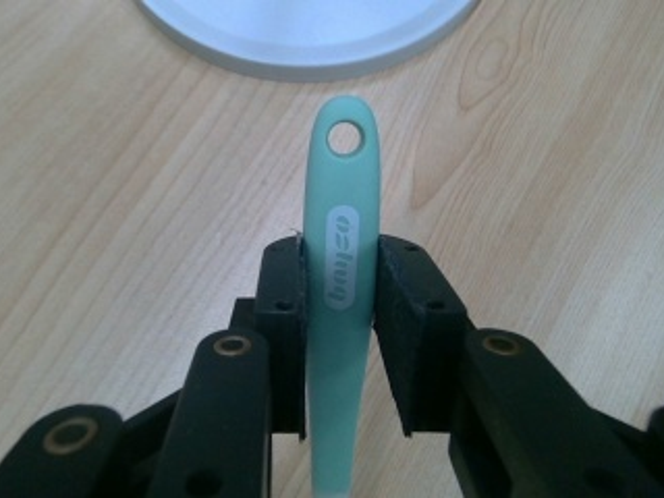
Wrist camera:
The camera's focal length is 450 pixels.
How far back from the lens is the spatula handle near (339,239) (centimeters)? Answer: 9.4 centimeters
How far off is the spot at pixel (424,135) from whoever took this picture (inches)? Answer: 8.5 inches
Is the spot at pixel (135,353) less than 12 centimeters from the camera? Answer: no
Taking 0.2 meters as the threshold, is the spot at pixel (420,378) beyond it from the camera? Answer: no
